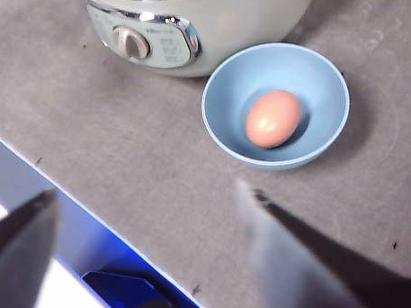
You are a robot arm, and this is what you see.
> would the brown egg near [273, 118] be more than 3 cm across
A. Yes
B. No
A. Yes
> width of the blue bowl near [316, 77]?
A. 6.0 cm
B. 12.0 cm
B. 12.0 cm
